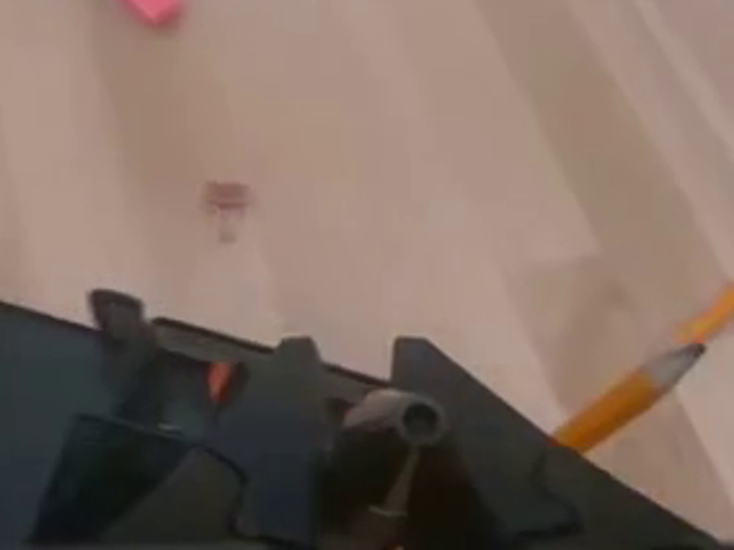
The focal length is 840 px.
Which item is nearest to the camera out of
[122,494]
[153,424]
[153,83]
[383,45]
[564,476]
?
[564,476]

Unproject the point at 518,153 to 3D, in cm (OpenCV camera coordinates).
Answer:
(6.7, -5.5, 38.9)

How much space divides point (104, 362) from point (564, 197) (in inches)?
8.29

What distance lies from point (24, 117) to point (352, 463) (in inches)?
12.42

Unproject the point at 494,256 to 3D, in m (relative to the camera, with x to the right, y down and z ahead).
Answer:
(0.052, -0.008, 0.363)

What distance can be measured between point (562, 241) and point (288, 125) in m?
0.130

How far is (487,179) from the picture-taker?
0.380 meters

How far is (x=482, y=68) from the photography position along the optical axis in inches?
16.04

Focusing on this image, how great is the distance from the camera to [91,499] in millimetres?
211

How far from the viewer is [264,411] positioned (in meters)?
0.079

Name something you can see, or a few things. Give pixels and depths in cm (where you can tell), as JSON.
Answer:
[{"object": "pencil", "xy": [634, 398]}, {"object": "slim dark pen", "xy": [386, 419], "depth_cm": 8.9}]

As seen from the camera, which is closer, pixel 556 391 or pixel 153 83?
pixel 556 391

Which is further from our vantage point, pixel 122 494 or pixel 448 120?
pixel 448 120

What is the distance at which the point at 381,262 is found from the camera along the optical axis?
35.3 centimetres

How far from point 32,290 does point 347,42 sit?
0.189 m

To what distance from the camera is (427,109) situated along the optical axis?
1.284ft

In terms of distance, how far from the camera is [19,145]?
0.347 m

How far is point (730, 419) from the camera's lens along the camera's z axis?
1.146 ft
